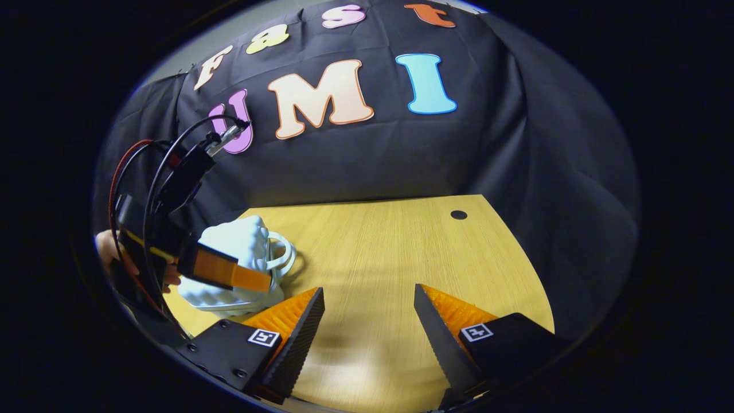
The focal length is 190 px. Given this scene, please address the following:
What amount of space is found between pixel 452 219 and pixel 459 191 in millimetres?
194

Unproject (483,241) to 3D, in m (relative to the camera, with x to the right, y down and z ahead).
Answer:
(0.317, 0.088, 0.420)

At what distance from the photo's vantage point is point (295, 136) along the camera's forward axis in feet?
1.91

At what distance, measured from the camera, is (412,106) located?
499 mm

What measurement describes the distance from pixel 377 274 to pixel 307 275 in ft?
0.58

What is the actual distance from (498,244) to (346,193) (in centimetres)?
56.8

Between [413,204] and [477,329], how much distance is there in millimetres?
604

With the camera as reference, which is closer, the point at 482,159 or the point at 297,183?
the point at 482,159

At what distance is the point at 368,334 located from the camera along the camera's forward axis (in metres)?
0.27

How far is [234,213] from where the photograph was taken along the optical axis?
86.0cm

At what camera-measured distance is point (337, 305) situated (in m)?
0.34

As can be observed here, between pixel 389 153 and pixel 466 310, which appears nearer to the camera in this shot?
pixel 466 310

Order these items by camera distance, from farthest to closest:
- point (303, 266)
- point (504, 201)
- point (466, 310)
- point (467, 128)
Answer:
1. point (504, 201)
2. point (467, 128)
3. point (303, 266)
4. point (466, 310)

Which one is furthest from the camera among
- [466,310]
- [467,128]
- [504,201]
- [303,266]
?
[504,201]

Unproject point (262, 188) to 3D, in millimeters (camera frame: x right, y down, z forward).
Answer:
(-479, -126, 741)

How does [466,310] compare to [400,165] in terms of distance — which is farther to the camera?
[400,165]

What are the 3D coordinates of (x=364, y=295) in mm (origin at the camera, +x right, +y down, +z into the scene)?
(-4, 198, 352)

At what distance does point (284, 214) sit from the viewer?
72.6cm

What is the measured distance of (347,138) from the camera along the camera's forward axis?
577 millimetres

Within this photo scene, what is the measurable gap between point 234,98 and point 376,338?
0.99 m

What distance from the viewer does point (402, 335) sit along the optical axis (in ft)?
0.83

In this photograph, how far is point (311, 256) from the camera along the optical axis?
0.48 m

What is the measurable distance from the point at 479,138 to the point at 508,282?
54.4cm
